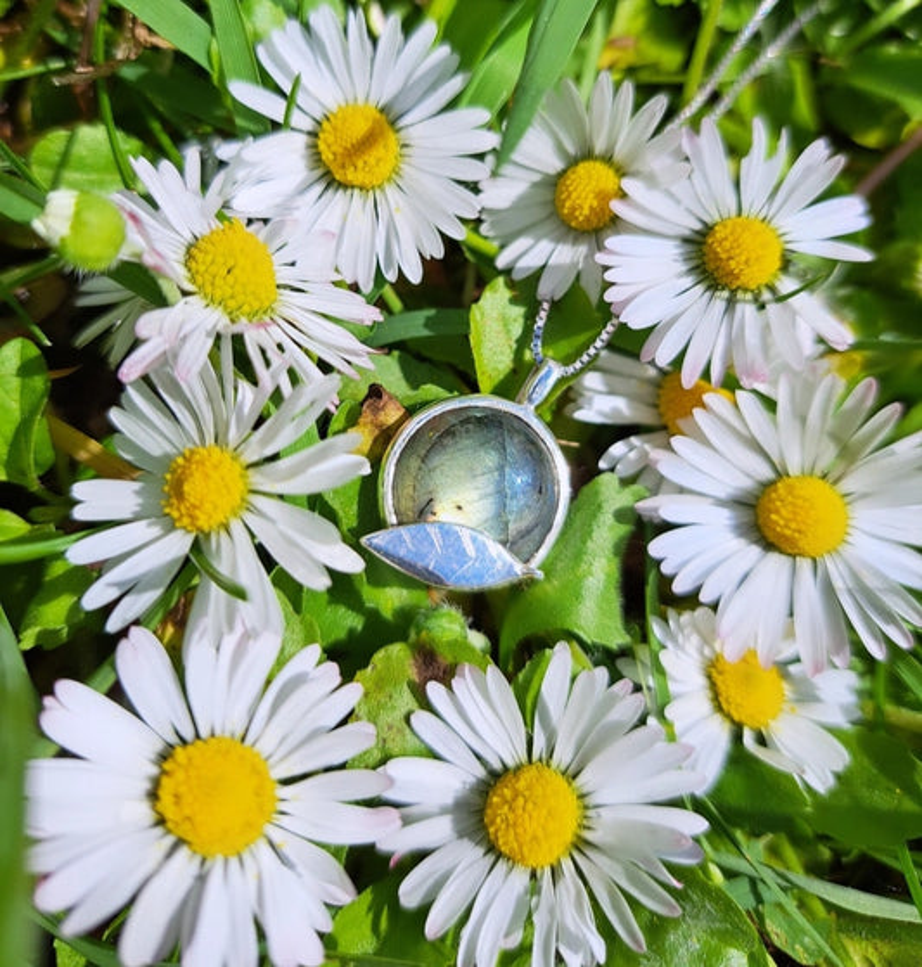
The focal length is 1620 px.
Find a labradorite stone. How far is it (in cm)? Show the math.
Position in the image: (480, 478)
Endpoints: (400, 452), (557, 504)
Size in the image = sqrt((557 - 400)**2 + (504 - 452)**2) = 165 px
Physical size ~ 1.2 cm
Depth = focal length * physical size / size in the image = 1620 * 1.2 / 165 = 11.8 cm
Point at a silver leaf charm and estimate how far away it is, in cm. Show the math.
Position in the image: (448, 556)
Endpoints: (362, 538), (540, 575)
Size in the image = sqrt((540 - 362)**2 + (575 - 538)**2) = 182 px
Physical size ~ 1.3 cm
Depth = focal length * physical size / size in the image = 1620 * 1.3 / 182 = 11.6 cm
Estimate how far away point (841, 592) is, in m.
0.119
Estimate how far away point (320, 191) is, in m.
0.120
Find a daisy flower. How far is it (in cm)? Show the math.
Position in the image: (204, 805)
Endpoints: (32, 857), (374, 739)
Size in the image = sqrt((374 - 32)**2 + (857 - 739)**2) = 362 px
Physical size ~ 2.4 cm
Depth = focal length * physical size / size in the image = 1620 * 2.4 / 362 = 10.7 cm
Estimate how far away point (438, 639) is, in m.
0.116
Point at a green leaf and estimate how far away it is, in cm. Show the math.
Position in the image: (580, 573)
Endpoints: (505, 666), (628, 486)
Size in the image = sqrt((628 - 505)**2 + (666 - 486)**2) = 218 px
Physical size ~ 1.6 cm
Depth = focal length * physical size / size in the image = 1620 * 1.6 / 218 = 11.9 cm
